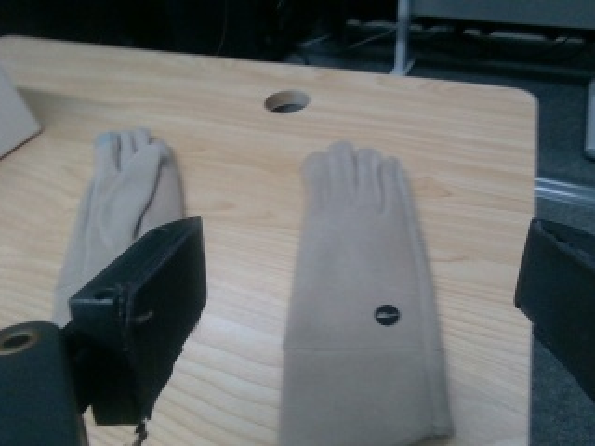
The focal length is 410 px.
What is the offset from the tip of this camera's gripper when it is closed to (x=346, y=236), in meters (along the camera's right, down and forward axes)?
(0.018, 0.003, 0.160)

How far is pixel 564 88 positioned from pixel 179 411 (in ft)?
5.895

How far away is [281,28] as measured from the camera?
73.27 inches

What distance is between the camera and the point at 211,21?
1494 millimetres

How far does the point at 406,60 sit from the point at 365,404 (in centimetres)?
168.0

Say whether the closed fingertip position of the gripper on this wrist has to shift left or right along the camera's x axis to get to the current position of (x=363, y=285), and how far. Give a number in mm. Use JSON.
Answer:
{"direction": "right", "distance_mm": 26}

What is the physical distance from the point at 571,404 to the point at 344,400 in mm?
798

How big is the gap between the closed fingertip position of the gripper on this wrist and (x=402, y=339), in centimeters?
13.1

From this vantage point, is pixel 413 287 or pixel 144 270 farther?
pixel 413 287

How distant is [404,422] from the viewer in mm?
191

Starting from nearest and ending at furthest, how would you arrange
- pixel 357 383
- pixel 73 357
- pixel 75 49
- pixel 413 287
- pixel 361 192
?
1. pixel 73 357
2. pixel 357 383
3. pixel 413 287
4. pixel 361 192
5. pixel 75 49

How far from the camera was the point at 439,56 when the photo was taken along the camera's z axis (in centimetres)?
176.0

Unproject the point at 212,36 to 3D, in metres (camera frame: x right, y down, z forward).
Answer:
(-0.315, -0.703, 1.533)

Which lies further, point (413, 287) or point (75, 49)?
point (75, 49)

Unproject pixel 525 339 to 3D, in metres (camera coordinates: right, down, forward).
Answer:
(0.131, 0.067, 0.224)

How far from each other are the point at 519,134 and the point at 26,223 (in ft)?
1.426

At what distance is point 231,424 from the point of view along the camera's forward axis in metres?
0.213

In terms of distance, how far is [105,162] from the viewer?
0.372m

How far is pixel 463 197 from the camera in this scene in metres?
0.309

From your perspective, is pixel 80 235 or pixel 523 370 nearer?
pixel 523 370

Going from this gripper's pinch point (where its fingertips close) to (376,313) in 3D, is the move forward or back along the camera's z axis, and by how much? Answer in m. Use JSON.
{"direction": "forward", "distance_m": 0.122}

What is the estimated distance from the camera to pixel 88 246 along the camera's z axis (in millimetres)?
312

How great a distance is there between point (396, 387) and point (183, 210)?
21.6 centimetres

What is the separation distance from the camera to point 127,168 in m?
0.355

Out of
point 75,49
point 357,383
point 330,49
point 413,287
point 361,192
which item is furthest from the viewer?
point 330,49

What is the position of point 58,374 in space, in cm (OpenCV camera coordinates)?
(-3.1, 2.0, 5.4)
